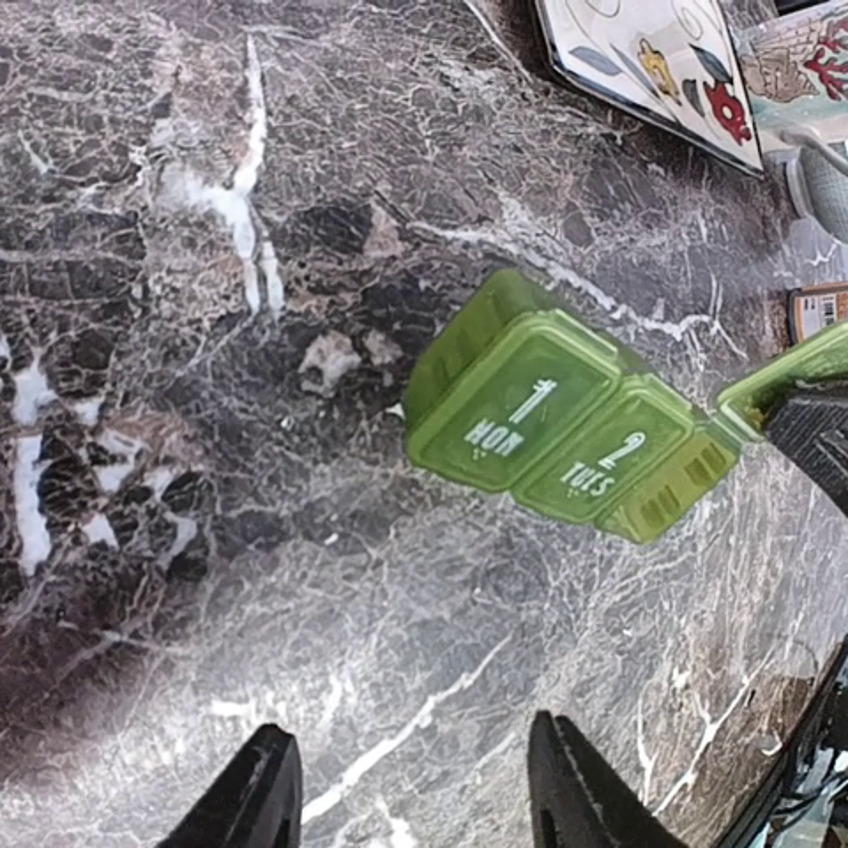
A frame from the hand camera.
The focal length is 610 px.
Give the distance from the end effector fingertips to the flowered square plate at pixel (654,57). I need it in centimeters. Something like 29.0 cm.
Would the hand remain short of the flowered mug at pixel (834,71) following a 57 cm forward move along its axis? No
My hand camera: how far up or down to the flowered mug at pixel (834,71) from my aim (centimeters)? Estimate: 17.2 cm up.
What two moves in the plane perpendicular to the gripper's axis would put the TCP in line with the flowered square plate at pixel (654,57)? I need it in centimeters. It's 11.4 cm right and 15.1 cm up in the gripper's frame.
